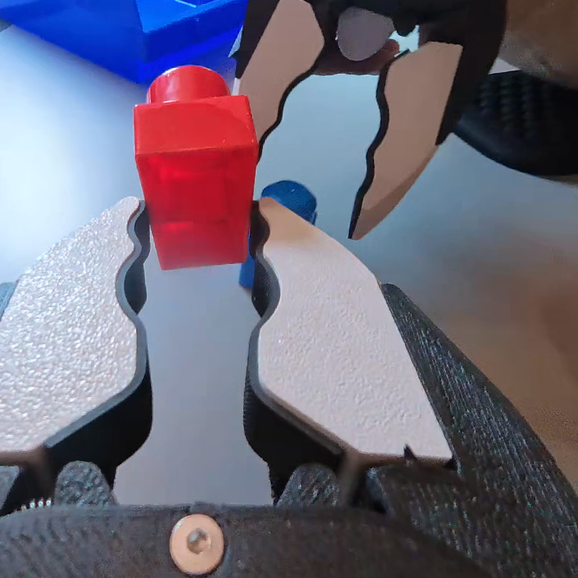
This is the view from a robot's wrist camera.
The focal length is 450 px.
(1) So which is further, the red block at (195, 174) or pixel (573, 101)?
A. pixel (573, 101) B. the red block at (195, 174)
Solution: A
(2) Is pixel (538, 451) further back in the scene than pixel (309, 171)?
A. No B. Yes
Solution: A
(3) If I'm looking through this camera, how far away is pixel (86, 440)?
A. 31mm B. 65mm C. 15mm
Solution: B
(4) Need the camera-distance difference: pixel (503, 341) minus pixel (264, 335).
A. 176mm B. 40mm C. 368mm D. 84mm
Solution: A
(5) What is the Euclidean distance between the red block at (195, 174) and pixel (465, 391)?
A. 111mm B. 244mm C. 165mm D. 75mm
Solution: D
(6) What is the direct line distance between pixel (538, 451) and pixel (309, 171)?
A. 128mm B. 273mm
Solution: B
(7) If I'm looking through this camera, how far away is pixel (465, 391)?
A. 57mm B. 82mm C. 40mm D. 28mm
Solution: B
